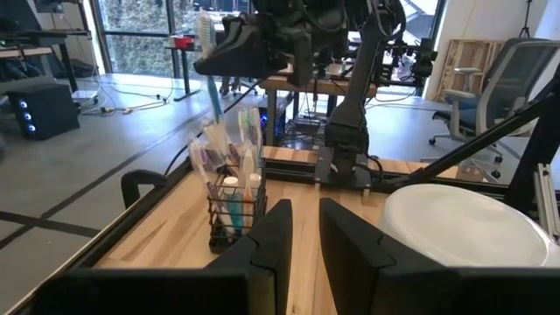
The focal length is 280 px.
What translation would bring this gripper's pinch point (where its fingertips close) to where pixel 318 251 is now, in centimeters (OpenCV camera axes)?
(4.9, 12.9, 35.0)

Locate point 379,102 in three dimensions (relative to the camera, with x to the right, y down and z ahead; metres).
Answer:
(1.467, -0.864, 4.256)

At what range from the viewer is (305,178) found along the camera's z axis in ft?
2.132

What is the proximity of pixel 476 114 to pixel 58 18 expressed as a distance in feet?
16.159

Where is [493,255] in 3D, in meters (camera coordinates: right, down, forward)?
(0.125, 0.057, 0.165)

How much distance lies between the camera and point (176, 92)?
15.123ft

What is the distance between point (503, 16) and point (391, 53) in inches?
92.49

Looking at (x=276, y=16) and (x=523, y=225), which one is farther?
(x=276, y=16)

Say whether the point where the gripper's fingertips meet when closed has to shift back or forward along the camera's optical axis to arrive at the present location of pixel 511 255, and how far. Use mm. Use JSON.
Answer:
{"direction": "forward", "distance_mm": 56}

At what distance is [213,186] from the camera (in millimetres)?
397

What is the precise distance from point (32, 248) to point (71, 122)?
83.67 inches

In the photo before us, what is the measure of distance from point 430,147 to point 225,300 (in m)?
3.323

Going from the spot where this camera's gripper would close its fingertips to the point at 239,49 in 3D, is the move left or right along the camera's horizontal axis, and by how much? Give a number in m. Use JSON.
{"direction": "left", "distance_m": 0.056}

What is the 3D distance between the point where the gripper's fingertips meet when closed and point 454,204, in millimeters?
159

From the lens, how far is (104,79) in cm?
492.7

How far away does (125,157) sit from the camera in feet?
8.733

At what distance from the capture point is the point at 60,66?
12.642 ft

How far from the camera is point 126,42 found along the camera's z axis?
4779mm

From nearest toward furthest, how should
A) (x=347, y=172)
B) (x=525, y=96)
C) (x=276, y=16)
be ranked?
1. (x=276, y=16)
2. (x=347, y=172)
3. (x=525, y=96)

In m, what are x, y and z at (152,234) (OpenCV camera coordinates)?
(-0.220, 0.127, 0.481)

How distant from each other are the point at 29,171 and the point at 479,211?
3120 mm

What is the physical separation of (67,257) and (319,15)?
1.837m

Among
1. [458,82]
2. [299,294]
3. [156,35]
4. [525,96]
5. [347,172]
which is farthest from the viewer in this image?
[156,35]

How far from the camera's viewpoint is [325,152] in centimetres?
72.8

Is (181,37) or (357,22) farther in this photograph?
(181,37)

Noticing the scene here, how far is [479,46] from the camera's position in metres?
3.679

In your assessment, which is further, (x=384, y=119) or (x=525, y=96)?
(x=384, y=119)
